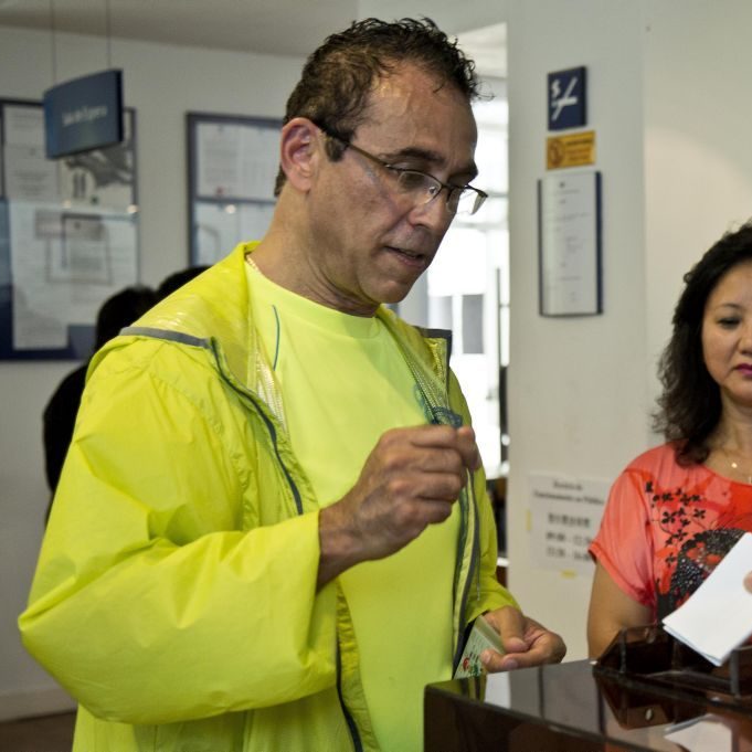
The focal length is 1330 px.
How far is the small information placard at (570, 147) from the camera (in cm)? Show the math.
Edge pixels: (545, 150), (596, 150)
Actual size ≈ 15.5 cm
Size in the image = 596 − 545 = 51 px
Distance from the camera = focal length × actual size ÷ size in the image = 1330 × 15.5 ÷ 51 = 404.2 cm
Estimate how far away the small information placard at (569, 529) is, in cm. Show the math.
Edge pixels: (568, 475), (568, 572)
Actual size ≈ 30.3 cm
Size in the image = 572 − 475 = 97 px
Distance from the camera = focal length × actual size ÷ size in the image = 1330 × 30.3 ÷ 97 = 415.5 cm
